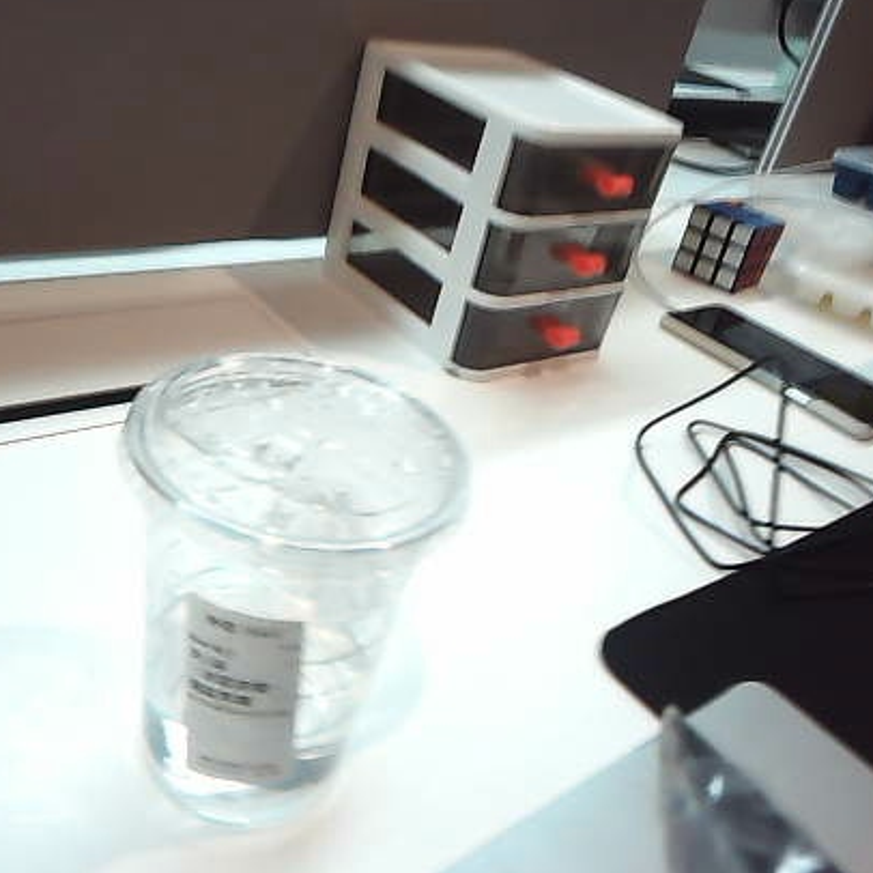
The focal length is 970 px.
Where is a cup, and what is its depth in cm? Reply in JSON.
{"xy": [291, 581], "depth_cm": 23.9}
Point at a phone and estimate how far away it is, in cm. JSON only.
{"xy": [783, 370], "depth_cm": 66.3}
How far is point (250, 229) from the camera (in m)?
0.632
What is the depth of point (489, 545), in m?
0.442
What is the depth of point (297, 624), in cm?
24.7
